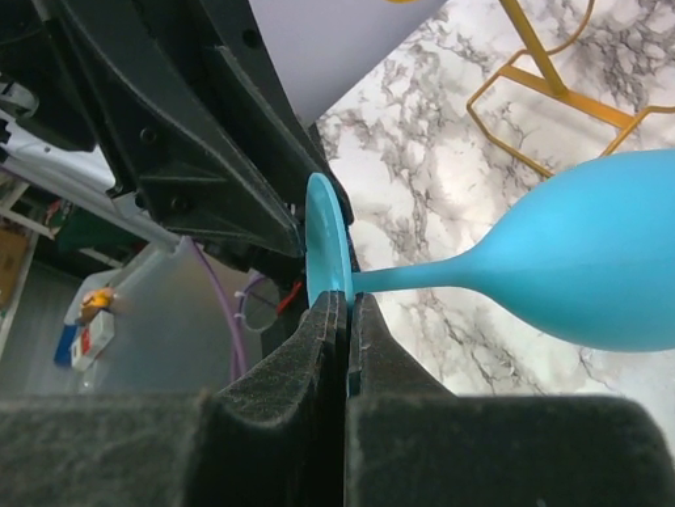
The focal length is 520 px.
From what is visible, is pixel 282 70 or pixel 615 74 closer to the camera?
pixel 615 74

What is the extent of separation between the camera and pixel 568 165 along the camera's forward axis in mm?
422

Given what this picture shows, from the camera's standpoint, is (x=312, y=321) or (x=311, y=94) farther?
(x=311, y=94)

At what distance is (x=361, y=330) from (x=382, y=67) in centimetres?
65.6

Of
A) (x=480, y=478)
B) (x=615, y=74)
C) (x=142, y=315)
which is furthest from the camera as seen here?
(x=142, y=315)

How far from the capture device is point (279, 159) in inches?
7.62

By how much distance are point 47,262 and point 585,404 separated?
3203mm

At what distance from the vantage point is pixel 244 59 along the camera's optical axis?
19.2cm

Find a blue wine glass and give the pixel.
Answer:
(655,261)

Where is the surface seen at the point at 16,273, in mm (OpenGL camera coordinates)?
(-1417, -86, -2349)

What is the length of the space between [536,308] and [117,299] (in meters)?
0.912

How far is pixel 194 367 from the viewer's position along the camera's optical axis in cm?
67.6

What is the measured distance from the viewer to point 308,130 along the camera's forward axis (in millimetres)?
767

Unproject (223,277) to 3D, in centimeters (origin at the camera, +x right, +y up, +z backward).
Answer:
(-15.8, -3.2, -72.8)

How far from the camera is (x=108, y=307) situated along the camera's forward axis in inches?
37.57

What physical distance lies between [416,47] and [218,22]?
533mm

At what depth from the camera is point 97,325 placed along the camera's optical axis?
2.990ft

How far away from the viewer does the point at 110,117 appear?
0.195 metres
